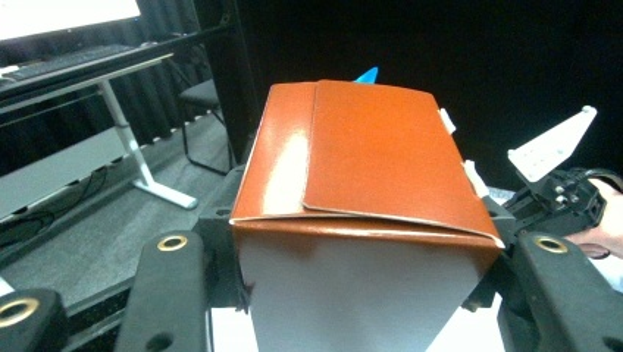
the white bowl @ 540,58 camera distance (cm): no white bowl in this image
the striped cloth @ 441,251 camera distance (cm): striped cloth not found
